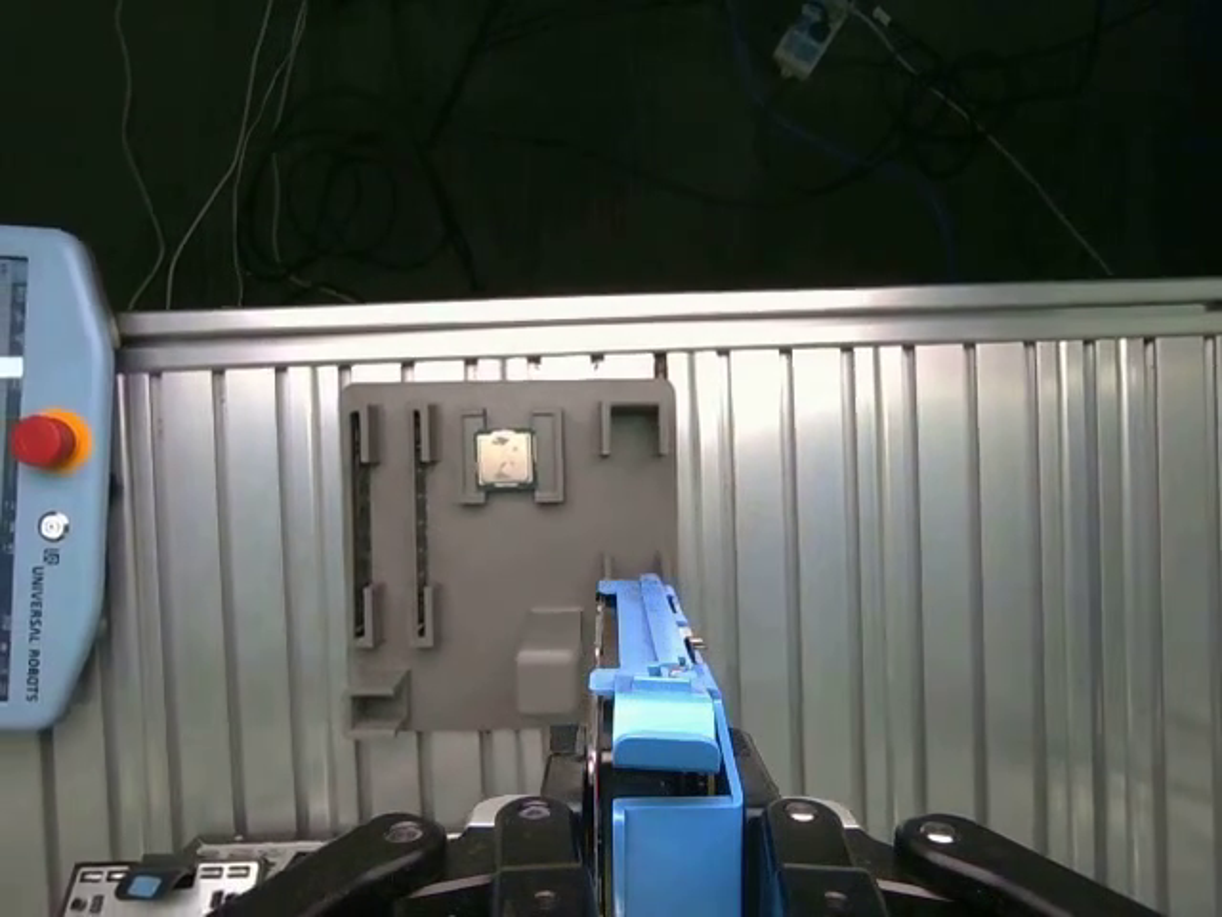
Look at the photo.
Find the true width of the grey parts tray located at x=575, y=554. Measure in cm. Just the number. 19.9
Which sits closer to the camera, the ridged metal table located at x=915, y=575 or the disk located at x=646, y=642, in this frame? disk
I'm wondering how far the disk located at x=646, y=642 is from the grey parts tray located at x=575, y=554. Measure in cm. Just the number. 29.5
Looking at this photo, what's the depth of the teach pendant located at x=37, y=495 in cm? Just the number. 43.7
